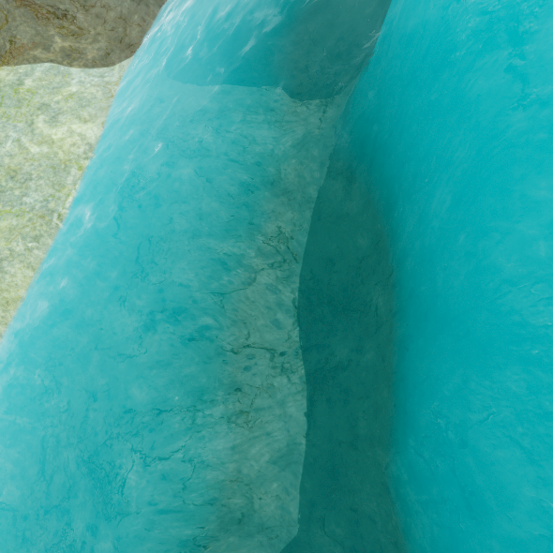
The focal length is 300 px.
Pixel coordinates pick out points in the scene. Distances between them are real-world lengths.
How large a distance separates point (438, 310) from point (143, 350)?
8.22m

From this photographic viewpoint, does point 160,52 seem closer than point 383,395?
No

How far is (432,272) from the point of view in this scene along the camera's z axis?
5212 millimetres

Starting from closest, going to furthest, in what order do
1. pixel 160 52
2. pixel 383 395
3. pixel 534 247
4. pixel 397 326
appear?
pixel 534 247
pixel 397 326
pixel 383 395
pixel 160 52

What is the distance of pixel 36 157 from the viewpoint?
1102cm

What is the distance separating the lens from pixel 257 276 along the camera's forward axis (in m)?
10.9

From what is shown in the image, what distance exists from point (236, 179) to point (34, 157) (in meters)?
7.36

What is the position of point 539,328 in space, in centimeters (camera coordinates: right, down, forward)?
(294, 58, 330)

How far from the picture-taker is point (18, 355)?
9.75 metres

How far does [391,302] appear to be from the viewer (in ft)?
25.2

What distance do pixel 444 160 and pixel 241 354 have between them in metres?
7.96

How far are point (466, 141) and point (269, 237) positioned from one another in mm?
7310

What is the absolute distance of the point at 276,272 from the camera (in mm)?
11189

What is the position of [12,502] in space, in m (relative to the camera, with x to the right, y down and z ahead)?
(-7.68, 6.59, 9.00)

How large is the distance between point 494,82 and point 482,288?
296 cm

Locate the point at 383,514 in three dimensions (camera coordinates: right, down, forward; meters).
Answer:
(2.49, 5.51, 6.97)

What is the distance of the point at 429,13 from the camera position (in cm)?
556

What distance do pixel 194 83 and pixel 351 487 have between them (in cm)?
1527

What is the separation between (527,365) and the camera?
3346 mm

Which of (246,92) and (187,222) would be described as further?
(246,92)

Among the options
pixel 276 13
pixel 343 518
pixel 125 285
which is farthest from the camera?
pixel 276 13

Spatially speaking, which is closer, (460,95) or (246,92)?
(460,95)

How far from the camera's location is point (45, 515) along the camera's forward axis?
875cm
